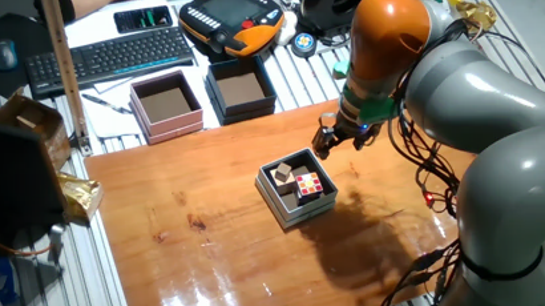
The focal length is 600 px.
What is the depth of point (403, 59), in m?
0.986
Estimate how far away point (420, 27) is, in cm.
95.9
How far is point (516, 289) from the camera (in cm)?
80.4
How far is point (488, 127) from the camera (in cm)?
81.8
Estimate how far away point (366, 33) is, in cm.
97.6
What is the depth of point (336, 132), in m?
1.238
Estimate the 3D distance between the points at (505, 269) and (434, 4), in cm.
48.2
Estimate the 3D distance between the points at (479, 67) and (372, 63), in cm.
21.5
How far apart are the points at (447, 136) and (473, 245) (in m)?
0.171
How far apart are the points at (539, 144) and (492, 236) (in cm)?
12.0
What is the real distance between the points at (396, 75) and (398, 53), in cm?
5.8
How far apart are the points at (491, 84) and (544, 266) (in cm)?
25.2
